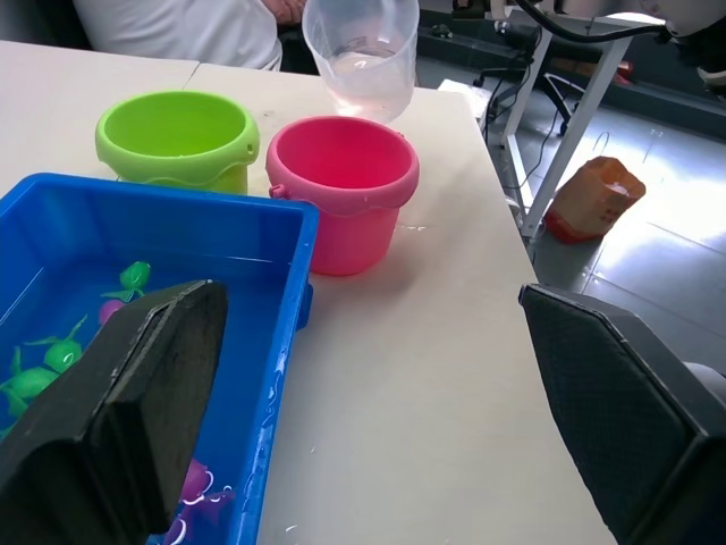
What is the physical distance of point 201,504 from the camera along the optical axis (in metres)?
0.223

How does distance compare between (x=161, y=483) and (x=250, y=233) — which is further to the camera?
(x=250, y=233)

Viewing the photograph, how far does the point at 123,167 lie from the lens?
1.054 ft

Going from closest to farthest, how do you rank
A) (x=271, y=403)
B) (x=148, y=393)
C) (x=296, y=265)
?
(x=148, y=393)
(x=271, y=403)
(x=296, y=265)

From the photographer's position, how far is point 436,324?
1.141 feet

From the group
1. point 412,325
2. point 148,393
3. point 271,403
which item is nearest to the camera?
point 148,393

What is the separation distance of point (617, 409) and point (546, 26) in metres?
0.404

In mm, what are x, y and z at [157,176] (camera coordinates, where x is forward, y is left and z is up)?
(322, 149, 73)

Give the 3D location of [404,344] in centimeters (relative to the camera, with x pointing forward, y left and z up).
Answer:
(32.9, -3.2, -5.0)

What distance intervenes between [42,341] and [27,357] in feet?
0.040

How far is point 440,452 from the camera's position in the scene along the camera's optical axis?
0.272m

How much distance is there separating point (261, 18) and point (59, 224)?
0.733m

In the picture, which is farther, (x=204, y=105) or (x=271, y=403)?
(x=204, y=105)

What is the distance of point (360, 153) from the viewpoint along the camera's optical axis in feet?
1.316

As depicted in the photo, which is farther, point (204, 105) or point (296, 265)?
point (204, 105)

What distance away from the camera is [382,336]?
0.331 metres

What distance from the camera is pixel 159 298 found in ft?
0.255

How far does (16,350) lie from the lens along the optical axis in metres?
0.270

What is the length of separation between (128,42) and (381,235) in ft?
2.629

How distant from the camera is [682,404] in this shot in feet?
0.191

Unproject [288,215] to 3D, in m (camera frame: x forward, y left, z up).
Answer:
(0.310, 0.051, 0.042)

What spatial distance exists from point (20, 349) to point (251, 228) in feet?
0.527

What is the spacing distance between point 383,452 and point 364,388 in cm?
4.5
